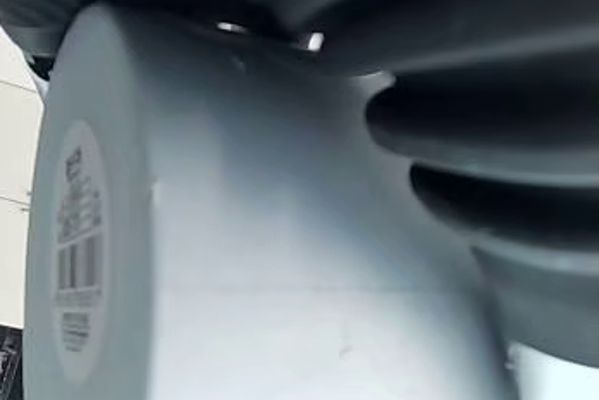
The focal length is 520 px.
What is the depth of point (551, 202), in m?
0.058
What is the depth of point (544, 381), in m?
0.071
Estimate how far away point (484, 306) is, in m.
0.077
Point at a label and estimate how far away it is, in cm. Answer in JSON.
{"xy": [78, 264], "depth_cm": 8.2}
